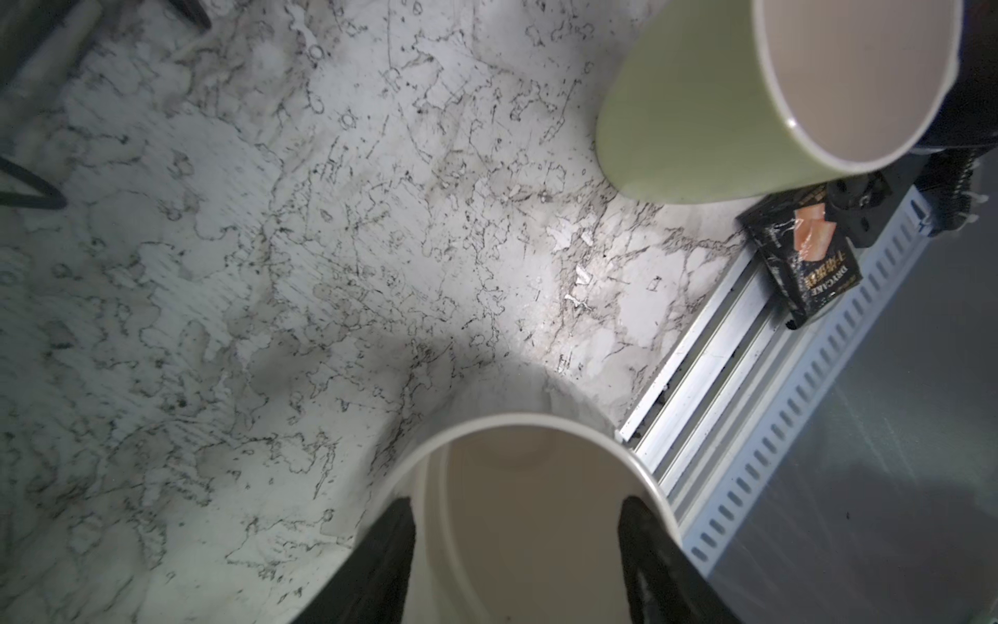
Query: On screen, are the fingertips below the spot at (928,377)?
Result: yes
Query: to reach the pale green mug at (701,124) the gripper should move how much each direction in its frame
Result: right by 2.3 in, then up by 3.5 in, then forward by 2.4 in
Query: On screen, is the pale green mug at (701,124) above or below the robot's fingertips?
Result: above
